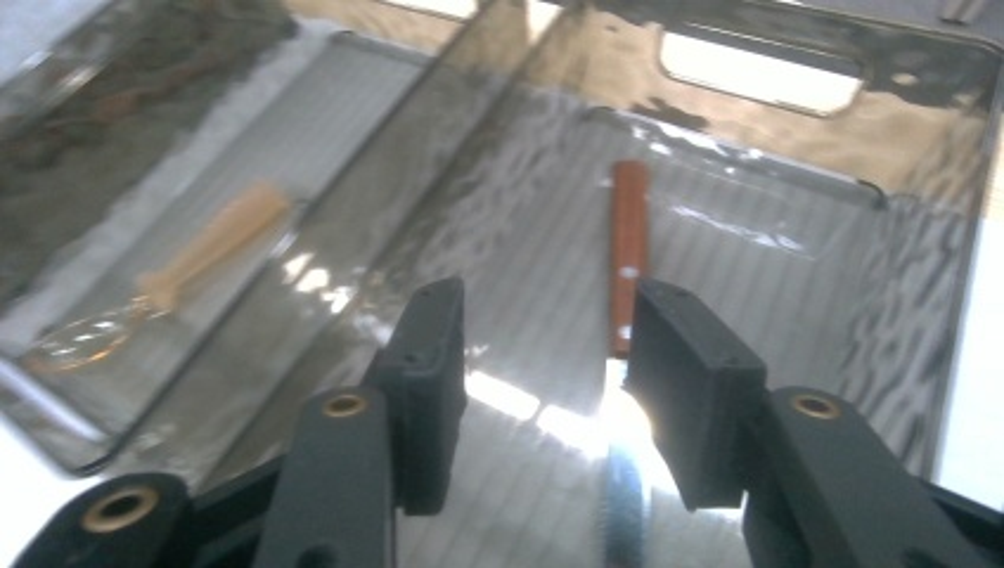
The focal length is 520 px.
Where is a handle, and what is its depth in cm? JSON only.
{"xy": [259, 207], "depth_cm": 26.5}
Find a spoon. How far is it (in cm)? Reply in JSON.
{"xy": [74, 346], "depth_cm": 24.6}
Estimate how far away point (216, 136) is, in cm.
30.3
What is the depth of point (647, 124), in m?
0.28
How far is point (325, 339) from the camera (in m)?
0.15
